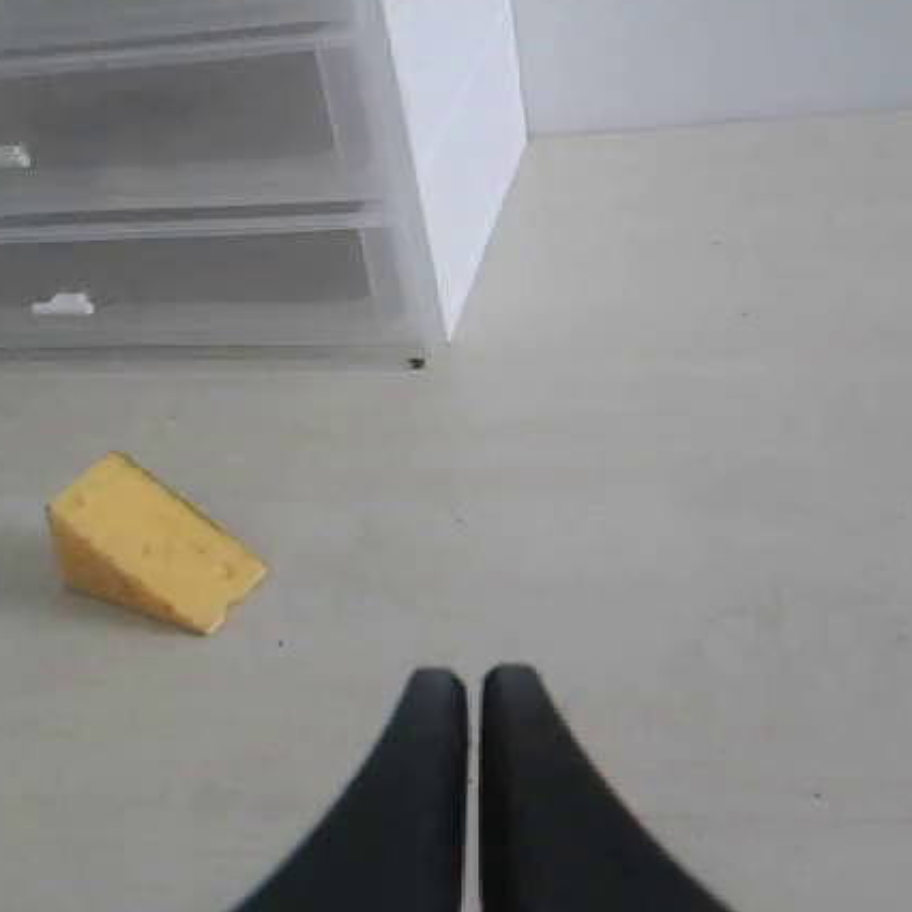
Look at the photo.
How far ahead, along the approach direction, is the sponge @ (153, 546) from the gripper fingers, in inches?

Close to 9 in.

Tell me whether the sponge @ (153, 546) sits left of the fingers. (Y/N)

Y.

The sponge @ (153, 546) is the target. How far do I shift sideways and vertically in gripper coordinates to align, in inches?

Move the gripper 4 in left and 3 in down.

